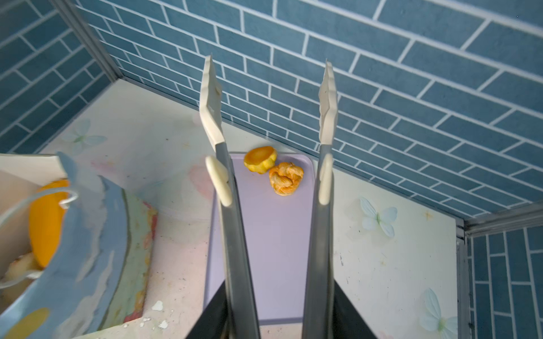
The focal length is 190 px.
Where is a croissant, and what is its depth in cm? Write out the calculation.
Pixel: (285, 173)
Opposite edges: (276, 192), (292, 163)
Size in pixels = √((292 - 276)² + (192 - 163)²) = 33 px
True size ≈ 8.3 cm
Distance from the camera = focal length · true size / size in pixels = 190 · 8.3 / 33 = 47.8 cm
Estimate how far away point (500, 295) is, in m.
0.44
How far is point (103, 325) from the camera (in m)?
0.29
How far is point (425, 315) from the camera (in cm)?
43.9
